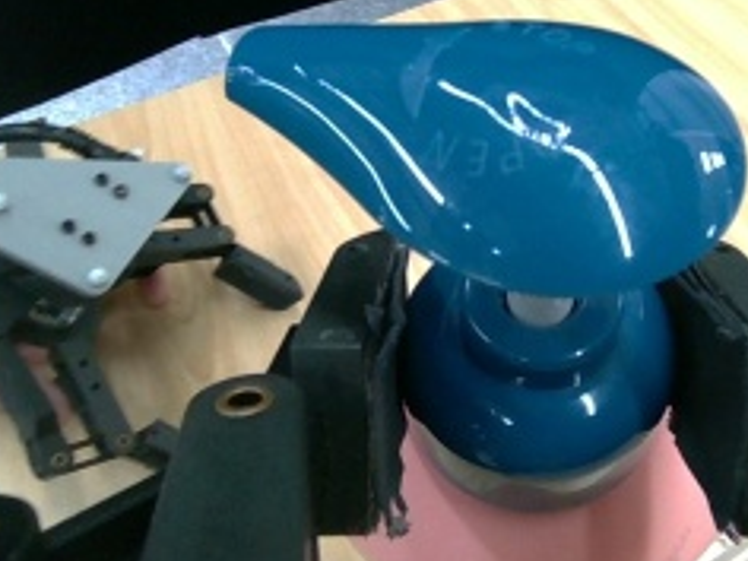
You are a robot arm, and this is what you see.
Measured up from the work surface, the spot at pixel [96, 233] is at 12 cm.
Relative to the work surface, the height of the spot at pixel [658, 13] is 0 cm.
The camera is 30 cm above the work surface.
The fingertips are 20 cm off the work surface.
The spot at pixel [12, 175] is 14 cm above the work surface.
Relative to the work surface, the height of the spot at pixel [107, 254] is 12 cm.
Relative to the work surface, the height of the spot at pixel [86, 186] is 13 cm.
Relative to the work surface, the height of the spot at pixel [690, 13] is 0 cm.
